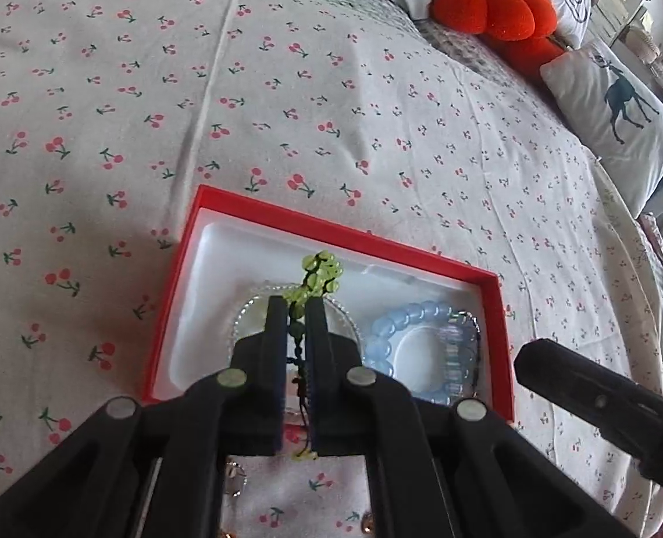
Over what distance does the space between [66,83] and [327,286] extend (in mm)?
226

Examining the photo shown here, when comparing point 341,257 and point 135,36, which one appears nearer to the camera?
point 341,257

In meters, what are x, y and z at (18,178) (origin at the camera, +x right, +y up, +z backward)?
(-0.174, 0.044, -0.138)

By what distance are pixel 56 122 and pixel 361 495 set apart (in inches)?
11.05

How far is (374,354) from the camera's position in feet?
0.531

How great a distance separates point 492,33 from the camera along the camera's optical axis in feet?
1.886

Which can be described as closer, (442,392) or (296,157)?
(442,392)

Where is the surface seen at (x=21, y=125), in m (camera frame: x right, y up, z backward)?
(-0.190, 0.082, -0.146)

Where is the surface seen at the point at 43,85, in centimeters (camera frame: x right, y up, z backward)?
(-19.8, 12.1, -16.3)

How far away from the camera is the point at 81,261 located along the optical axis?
0.145 meters

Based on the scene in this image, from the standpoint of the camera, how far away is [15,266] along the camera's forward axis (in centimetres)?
12.4

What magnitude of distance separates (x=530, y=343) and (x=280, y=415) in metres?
0.096

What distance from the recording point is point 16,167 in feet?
0.454

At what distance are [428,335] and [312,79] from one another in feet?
0.735

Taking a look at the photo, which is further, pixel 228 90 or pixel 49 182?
pixel 228 90

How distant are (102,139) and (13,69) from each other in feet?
0.378

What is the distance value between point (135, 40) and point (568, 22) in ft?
3.633

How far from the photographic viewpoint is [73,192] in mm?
153

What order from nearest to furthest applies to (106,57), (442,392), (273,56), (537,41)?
(442,392)
(106,57)
(273,56)
(537,41)

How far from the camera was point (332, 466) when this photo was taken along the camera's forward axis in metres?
0.166

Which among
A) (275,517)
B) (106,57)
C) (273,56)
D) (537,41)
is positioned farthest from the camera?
(537,41)

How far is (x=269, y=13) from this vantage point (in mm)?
265

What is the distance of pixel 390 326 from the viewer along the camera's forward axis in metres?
0.170
